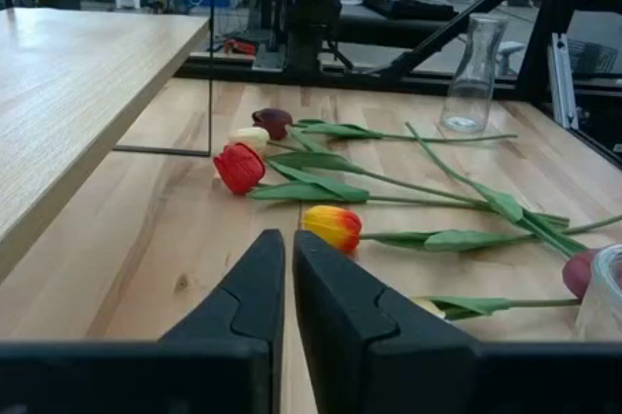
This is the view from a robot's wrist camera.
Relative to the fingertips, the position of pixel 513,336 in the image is lower.
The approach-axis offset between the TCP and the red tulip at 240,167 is 287 millimeters.
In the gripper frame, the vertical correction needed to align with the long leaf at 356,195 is 106 millimeters down.
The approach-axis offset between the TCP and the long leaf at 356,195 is 282 millimeters.
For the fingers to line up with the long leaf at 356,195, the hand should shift 88 millimeters to the right.
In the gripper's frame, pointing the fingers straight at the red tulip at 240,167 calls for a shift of 19 millimeters to the left and 80 millimeters down.
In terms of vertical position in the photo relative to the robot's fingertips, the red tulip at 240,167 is further up.
